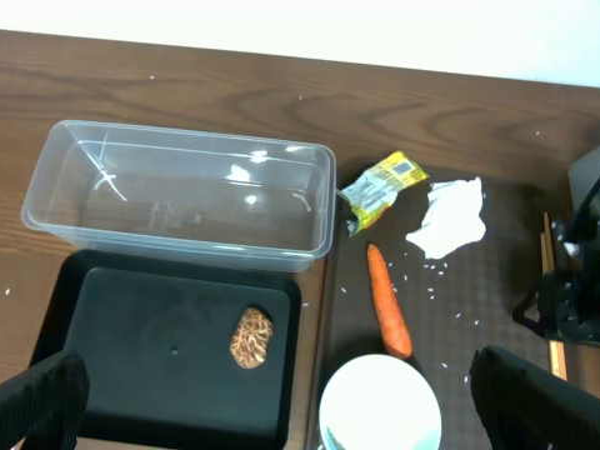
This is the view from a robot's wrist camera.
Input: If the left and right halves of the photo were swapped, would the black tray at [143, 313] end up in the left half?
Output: no
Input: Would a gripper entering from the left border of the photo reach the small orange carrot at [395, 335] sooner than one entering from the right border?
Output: no
